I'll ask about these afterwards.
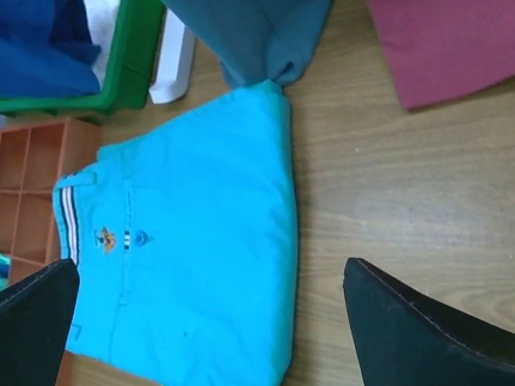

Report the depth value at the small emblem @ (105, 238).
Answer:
roughly 49.0 centimetres
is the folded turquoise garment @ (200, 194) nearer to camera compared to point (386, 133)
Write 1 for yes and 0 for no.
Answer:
0
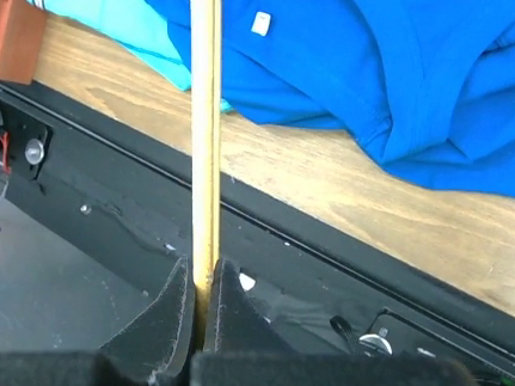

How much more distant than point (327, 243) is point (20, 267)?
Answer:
roughly 16.6 centimetres
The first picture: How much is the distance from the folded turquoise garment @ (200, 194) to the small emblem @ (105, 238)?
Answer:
roughly 13.9 centimetres
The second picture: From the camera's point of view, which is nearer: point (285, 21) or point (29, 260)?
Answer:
point (285, 21)
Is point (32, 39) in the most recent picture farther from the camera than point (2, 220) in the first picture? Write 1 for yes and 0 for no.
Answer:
0
